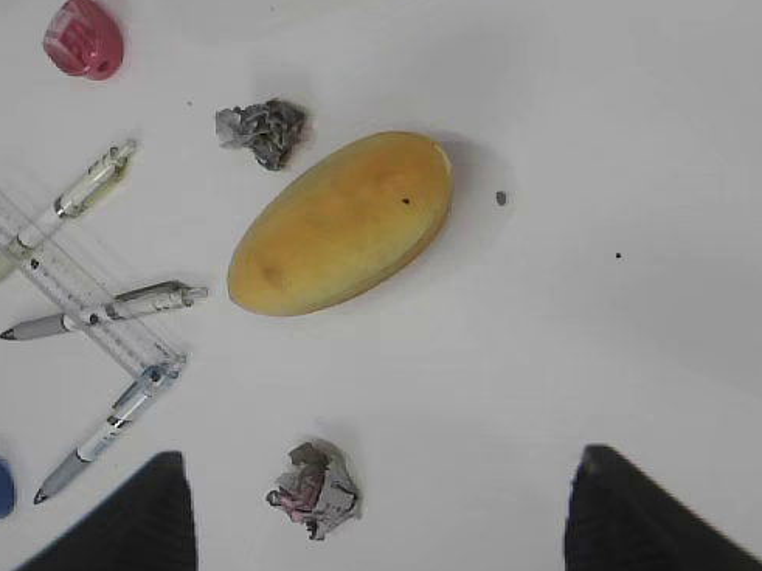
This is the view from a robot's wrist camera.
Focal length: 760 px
> How far apart are the fingertips and the grey pen seen at (165, 297), in inches?
12.7 inches
